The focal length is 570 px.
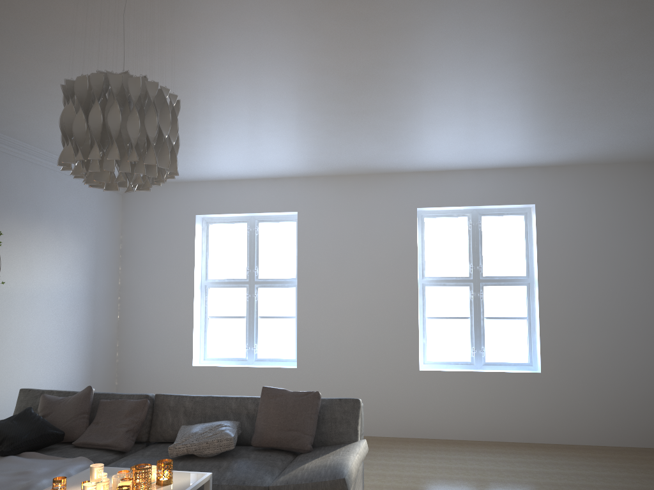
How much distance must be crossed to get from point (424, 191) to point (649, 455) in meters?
3.26

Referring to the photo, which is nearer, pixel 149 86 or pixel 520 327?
pixel 149 86

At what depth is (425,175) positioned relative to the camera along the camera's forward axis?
606 cm

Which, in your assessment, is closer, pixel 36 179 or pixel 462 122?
pixel 462 122

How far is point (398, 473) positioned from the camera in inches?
182

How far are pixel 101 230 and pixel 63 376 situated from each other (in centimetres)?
162

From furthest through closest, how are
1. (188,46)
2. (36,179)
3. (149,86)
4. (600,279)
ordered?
(600,279)
(36,179)
(188,46)
(149,86)

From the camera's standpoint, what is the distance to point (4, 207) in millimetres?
4848

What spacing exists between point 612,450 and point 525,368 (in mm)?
1067

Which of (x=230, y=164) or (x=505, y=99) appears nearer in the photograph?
(x=505, y=99)

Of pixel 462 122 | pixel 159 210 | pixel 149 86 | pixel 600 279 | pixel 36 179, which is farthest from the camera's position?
pixel 159 210

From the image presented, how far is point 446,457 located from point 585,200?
9.53ft

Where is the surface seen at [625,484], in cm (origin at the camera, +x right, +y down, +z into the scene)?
(228, 176, 432)

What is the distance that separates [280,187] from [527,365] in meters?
3.27

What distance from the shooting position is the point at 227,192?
6.46 metres

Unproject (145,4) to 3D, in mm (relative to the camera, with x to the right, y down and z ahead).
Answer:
(-864, -1186, 2692)

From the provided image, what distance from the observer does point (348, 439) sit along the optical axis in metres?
3.66

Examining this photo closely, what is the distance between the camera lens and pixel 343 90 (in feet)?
12.3

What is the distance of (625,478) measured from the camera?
4477 millimetres

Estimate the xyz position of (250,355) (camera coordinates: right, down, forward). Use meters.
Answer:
(-0.88, 1.16, 6.45)

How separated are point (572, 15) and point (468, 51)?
577mm

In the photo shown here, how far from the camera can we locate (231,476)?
3.08 meters

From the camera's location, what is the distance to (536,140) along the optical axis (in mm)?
4914
